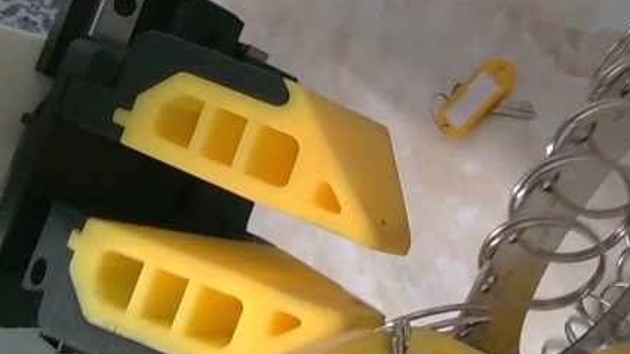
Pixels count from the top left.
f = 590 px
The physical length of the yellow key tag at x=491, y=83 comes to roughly 4.8 cm.
